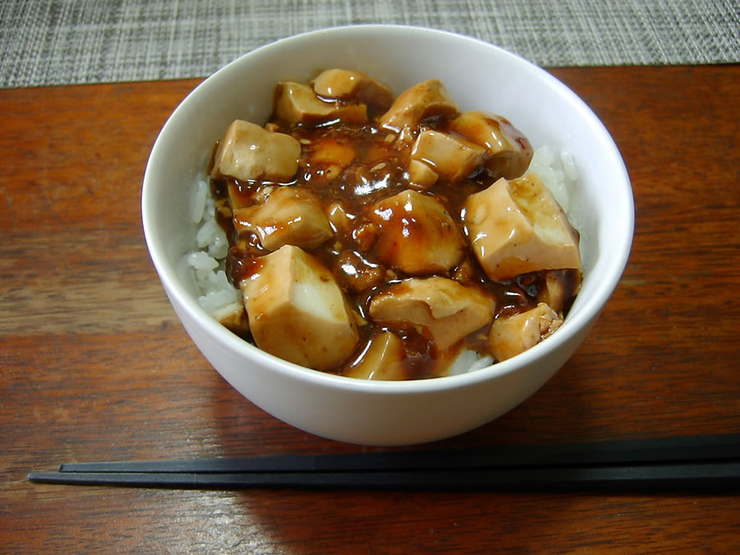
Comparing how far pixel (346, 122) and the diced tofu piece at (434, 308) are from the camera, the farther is pixel (346, 122).
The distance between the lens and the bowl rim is 0.269 m.
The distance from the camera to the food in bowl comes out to 0.310 m.
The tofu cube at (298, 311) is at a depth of 0.286 m.
